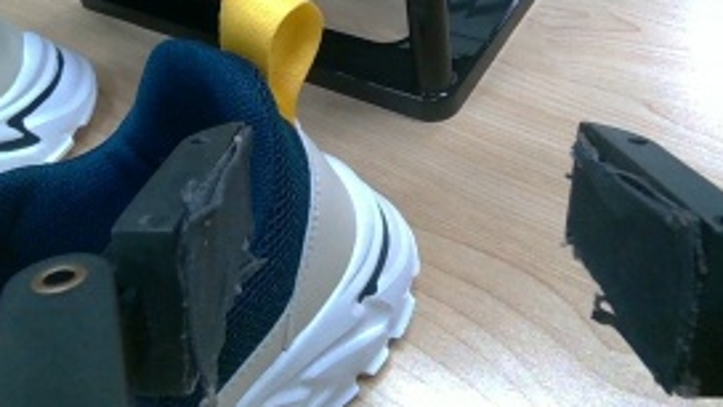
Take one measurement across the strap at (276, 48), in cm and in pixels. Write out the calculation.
Actual size ≈ 2.5 cm
Endpoints: (222, 31), (313, 61)
Size in the image = √((313 - 222)² + (61 - 31)²) = 96 px
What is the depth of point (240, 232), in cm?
9.4
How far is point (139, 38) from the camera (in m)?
0.339
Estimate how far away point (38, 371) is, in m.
0.053
